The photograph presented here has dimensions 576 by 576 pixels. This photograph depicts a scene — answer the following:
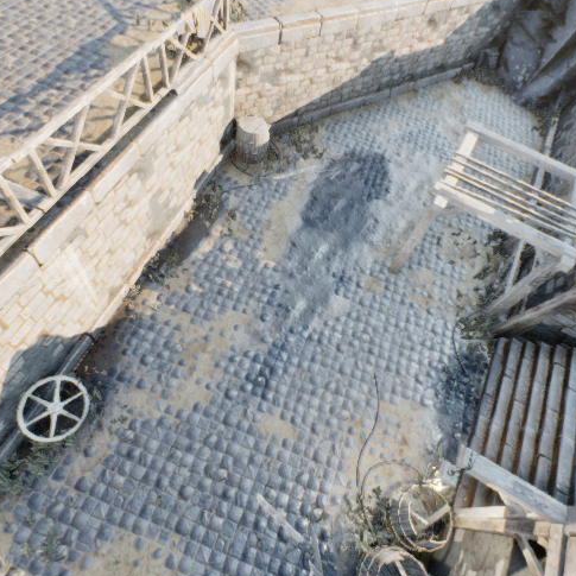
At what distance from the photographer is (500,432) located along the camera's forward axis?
27.1ft

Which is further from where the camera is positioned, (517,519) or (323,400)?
(323,400)

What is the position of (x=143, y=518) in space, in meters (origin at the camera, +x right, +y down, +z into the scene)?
(-2.61, 4.15, 6.92)

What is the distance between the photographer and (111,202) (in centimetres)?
732

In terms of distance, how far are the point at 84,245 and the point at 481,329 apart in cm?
951

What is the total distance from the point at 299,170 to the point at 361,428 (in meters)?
8.03

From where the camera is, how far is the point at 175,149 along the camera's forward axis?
351 inches

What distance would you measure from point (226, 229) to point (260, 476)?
6.29 meters

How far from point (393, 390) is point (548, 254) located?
15.0 feet

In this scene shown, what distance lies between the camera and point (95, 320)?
838 cm

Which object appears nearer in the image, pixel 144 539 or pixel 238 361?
pixel 144 539

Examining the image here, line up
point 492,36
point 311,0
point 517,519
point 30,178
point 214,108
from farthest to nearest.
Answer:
point 492,36, point 311,0, point 214,108, point 30,178, point 517,519

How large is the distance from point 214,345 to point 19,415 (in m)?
3.76

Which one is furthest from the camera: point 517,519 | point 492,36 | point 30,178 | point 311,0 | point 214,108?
point 492,36

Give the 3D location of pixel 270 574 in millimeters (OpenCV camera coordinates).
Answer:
(-309, 5052, 6743)

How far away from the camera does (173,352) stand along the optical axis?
859cm

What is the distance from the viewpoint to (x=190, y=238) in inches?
406

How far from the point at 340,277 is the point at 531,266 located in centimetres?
520

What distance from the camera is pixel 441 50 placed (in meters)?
15.1

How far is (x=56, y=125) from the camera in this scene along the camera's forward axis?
5.55m

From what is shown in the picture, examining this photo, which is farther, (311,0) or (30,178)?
(311,0)

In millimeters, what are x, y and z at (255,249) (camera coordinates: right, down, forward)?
(-867, -1041, 10395)

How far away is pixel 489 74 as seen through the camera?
55.9 ft
